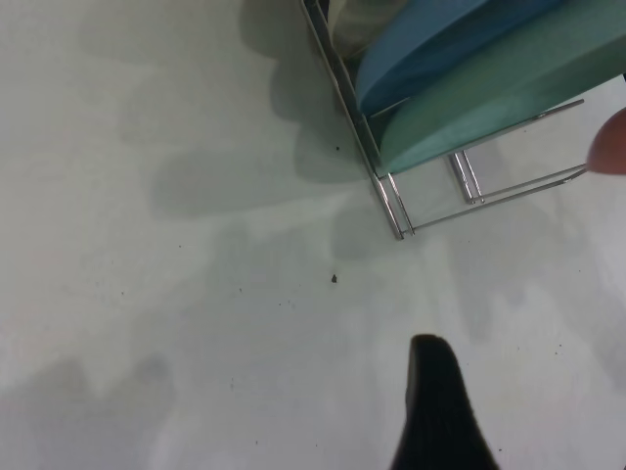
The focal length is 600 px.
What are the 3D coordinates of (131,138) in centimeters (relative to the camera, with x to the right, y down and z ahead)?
(-8.5, -4.7, 27.2)

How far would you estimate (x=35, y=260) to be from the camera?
0.237 m

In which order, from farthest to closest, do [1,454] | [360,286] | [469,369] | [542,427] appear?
[542,427], [469,369], [360,286], [1,454]

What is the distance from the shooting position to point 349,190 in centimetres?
35.0

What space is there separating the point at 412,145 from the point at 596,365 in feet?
1.025

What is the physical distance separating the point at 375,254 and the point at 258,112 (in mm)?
106

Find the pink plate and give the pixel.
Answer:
(611,147)

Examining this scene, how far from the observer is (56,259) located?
0.242 metres

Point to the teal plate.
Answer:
(489, 109)

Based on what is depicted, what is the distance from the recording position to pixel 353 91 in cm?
35.2

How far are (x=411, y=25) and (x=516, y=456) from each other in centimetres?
29.2

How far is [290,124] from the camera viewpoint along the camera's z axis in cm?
33.2

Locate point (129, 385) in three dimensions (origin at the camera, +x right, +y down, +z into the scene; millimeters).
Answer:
(-79, 60, 251)

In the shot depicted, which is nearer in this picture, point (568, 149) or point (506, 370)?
point (506, 370)

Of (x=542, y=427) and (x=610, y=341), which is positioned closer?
(x=542, y=427)

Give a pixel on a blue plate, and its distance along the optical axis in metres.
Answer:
(440, 50), 0.259 metres

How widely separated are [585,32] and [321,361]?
193 mm

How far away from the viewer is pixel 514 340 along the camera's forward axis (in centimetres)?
42.5

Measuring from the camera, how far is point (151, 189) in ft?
0.897

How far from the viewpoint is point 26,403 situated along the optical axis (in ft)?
0.742
